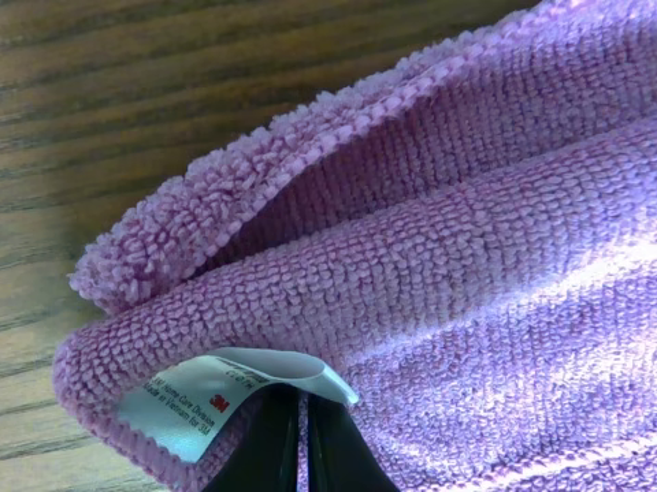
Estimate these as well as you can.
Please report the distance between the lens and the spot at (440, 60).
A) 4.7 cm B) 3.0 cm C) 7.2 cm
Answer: C
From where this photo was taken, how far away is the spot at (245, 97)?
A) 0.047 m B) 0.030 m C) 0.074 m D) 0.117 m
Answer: C
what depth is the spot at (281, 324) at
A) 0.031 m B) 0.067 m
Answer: B
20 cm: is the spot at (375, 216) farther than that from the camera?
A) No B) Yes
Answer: A
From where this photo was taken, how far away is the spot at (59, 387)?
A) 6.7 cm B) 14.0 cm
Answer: A
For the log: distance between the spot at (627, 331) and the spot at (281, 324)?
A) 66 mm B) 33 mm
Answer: A
